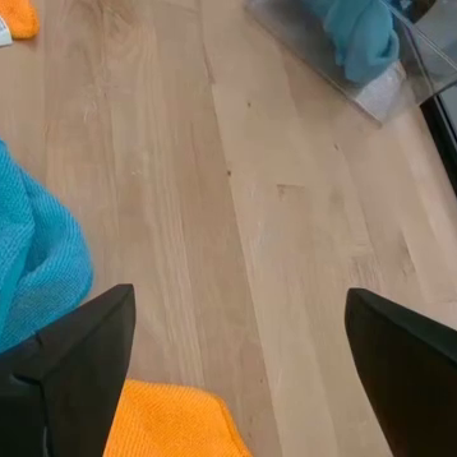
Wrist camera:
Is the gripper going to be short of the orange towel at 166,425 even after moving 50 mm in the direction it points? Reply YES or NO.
YES
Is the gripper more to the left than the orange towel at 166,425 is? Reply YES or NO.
NO
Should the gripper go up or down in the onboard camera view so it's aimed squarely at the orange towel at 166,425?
down
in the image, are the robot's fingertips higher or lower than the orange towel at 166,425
higher
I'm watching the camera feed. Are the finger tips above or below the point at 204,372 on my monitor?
above
